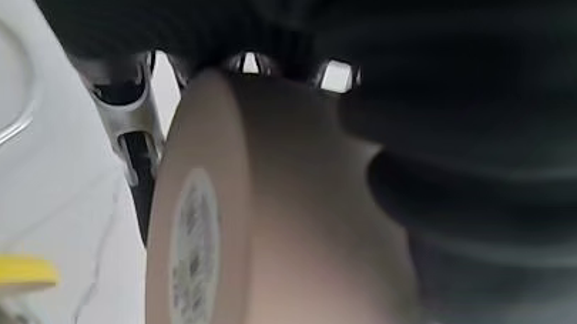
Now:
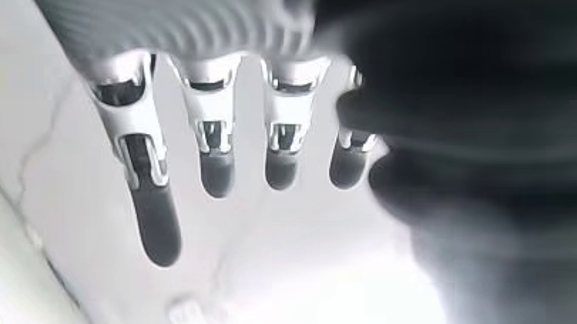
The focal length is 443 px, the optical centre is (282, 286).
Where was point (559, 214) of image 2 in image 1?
on the gripper
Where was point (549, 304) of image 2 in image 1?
on the gripper
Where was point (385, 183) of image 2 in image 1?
on the gripper
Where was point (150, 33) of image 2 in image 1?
on the gripper
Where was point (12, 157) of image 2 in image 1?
[67, 318]
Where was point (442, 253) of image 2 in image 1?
on the gripper
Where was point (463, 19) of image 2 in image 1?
on the gripper
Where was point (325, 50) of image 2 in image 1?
on the gripper
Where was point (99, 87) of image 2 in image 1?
on the gripper
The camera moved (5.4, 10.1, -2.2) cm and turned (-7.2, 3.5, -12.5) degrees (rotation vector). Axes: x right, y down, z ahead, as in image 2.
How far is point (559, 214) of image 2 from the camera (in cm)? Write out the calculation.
Match in image 1: it moves with the camera, so can't triangulate
Depth by eye ≈ 5.7 cm
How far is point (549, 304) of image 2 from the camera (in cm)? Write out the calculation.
Match in image 1: it moves with the camera, so can't triangulate
Depth by eye ≈ 6.6 cm
